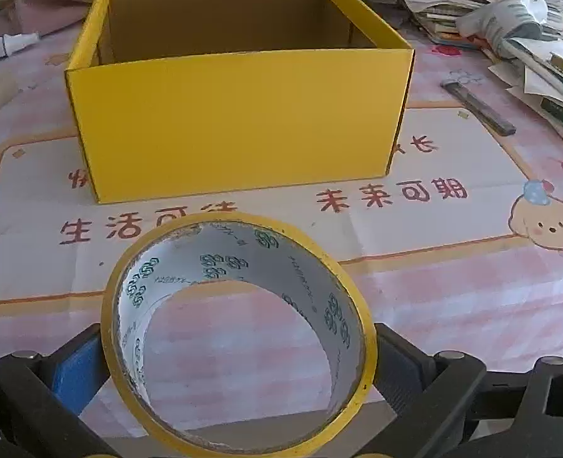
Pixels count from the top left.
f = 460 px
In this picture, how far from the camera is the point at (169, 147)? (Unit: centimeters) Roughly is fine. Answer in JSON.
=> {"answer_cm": 33}
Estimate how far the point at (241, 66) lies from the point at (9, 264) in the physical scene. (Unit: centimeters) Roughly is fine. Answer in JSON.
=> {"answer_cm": 22}
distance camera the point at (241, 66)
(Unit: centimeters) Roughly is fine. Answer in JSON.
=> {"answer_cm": 30}
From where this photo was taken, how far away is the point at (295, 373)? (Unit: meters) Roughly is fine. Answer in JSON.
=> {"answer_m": 0.34}
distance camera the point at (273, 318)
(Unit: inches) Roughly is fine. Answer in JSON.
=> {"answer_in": 12}
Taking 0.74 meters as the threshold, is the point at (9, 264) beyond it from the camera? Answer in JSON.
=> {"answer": false}
